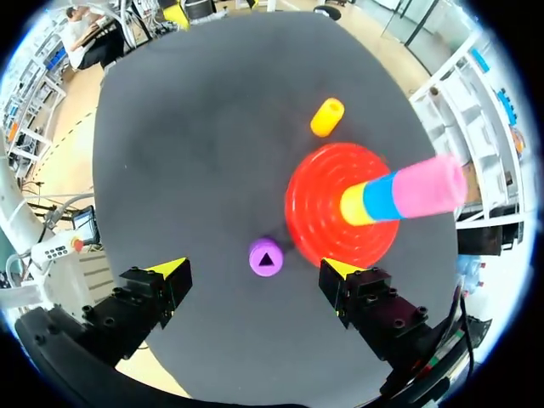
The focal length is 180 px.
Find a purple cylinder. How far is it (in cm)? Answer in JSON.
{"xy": [265, 252], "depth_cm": 15.5}
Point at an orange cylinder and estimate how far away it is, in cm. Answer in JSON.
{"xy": [324, 122], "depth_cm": 20.6}
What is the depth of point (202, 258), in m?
0.205
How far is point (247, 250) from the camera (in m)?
0.207
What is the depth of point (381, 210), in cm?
12.4
